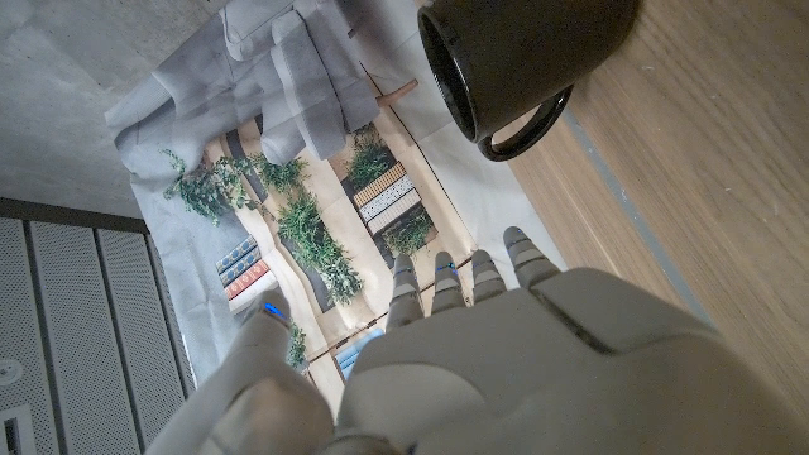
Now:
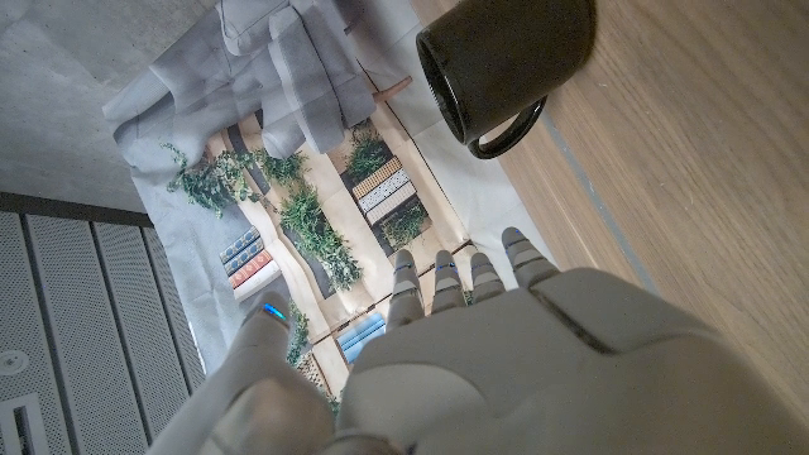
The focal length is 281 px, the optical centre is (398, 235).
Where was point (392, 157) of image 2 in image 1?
[396, 163]
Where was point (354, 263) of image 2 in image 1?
[354, 275]
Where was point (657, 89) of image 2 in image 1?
[732, 63]
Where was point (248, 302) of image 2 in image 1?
[243, 315]
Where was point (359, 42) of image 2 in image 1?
[363, 45]
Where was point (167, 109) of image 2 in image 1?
[168, 115]
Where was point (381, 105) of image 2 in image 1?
[384, 109]
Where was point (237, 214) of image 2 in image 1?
[234, 222]
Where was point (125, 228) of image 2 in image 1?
[130, 235]
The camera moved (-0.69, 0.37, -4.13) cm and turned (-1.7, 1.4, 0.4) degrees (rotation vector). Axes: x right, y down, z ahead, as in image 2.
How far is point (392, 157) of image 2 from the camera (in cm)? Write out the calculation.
Match in image 1: (396, 163)
Lens distortion: small
Corrected for the turn = (396, 163) rotated by (1.7, -1.4, -0.4) degrees = (389, 154)
Disparity in x = 389 - 392 = -3 px, too small to triangulate
Estimated depth ≈ 64.4 cm
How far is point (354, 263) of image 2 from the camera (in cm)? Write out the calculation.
Match in image 1: (354, 275)
Lens distortion: small
Corrected for the turn = (354, 275) rotated by (1.7, -1.4, -0.4) degrees = (347, 267)
Disparity in x = 347 - 354 = -7 px, too small to triangulate
Estimated depth ≈ 67.1 cm
